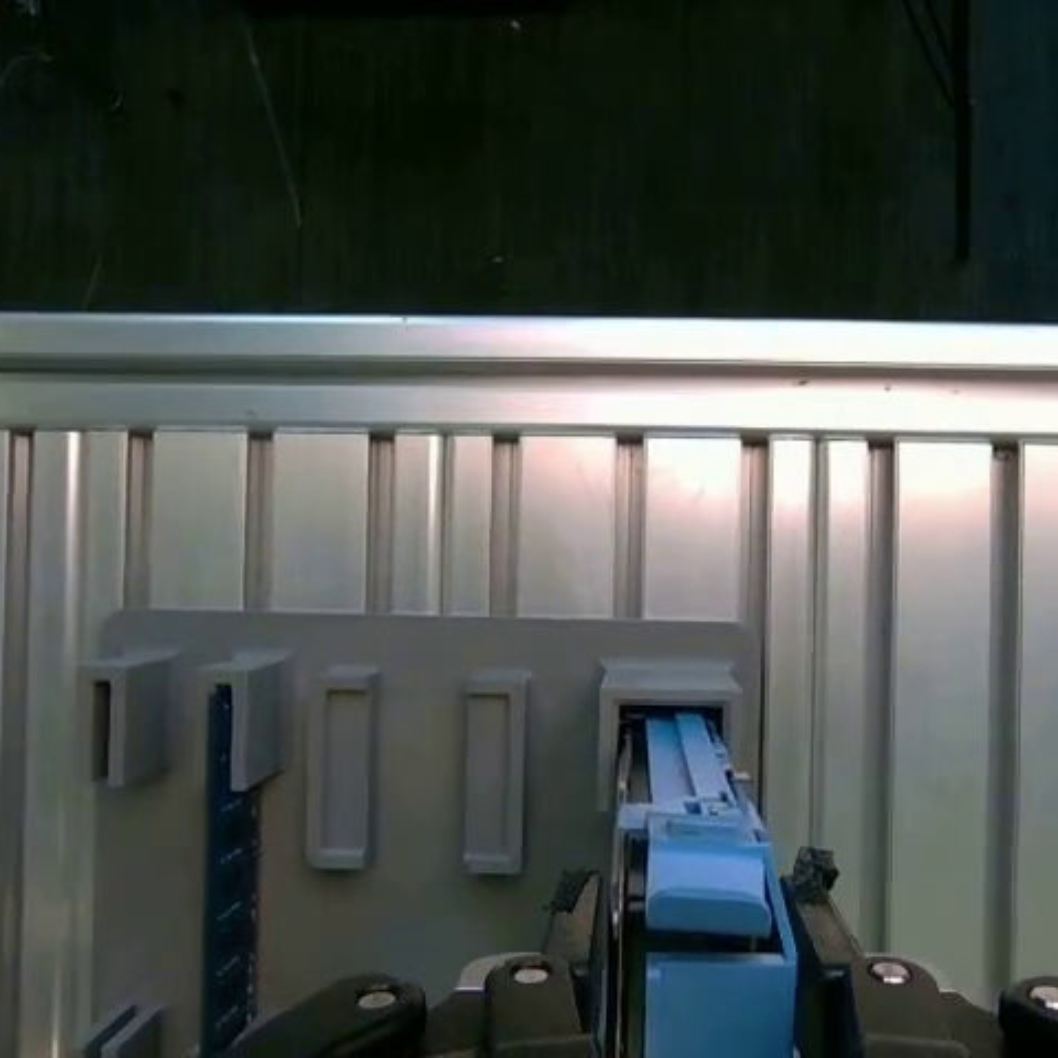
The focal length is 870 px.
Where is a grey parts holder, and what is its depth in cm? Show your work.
Position in the image: (483, 715)
Opposite edges: (422, 983), (431, 617)
Size in pixels = √((431 − 422)² + (983 − 617)²) = 366 px
Actual size ≈ 11.3 cm
Distance from the camera = focal length × actual size / size in pixels = 870 × 11.3 / 366 = 26.9 cm
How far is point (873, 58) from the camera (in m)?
1.090
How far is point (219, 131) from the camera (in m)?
1.088
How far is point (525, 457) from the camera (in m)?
0.277
